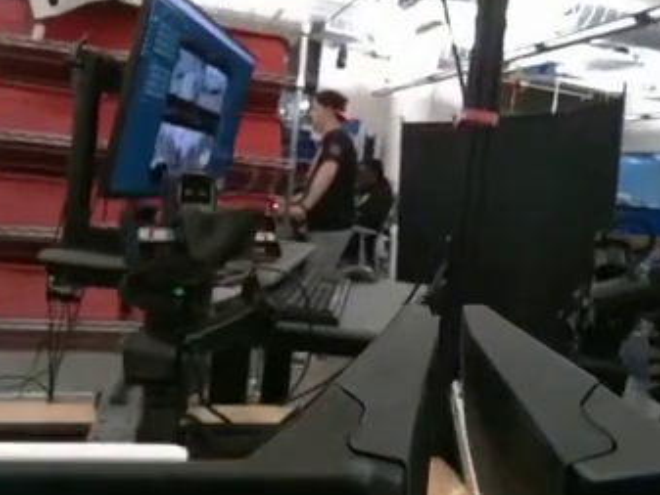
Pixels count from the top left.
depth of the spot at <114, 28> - 94.1 inches
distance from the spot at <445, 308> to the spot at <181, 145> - 33.6 inches
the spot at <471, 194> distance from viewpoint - 32.0 inches
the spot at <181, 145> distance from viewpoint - 57.5 inches
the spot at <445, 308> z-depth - 32.6 inches
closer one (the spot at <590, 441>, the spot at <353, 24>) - The spot at <590, 441>
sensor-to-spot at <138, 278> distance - 28.2 inches
